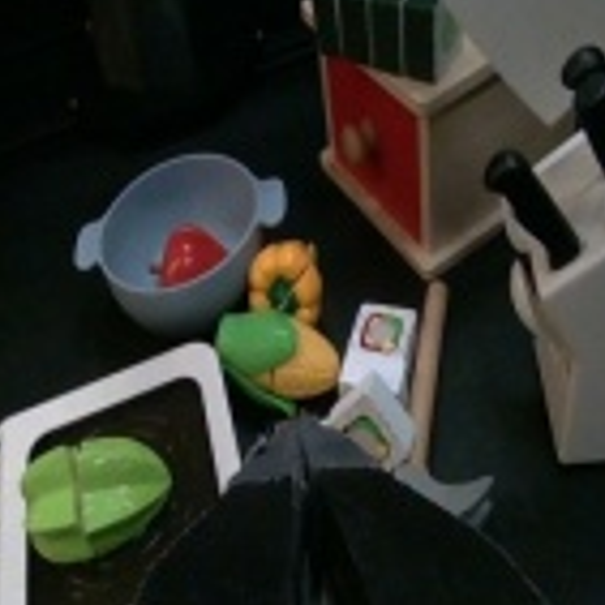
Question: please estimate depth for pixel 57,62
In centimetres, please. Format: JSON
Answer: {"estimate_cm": 84.3}

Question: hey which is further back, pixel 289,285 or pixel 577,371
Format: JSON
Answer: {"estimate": "pixel 289,285"}

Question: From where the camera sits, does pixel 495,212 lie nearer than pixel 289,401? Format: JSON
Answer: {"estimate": false}

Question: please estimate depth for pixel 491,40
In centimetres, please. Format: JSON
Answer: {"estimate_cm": 34.5}

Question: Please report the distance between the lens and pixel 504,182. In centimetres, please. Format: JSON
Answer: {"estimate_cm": 33.4}

